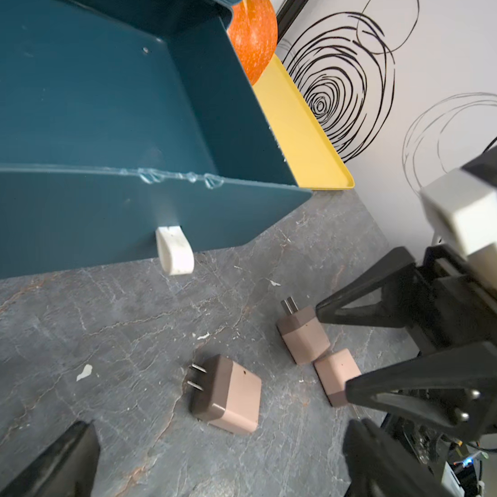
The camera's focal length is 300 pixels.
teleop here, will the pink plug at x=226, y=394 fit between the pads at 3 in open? Yep
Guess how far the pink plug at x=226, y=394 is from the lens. It's 218 mm away.
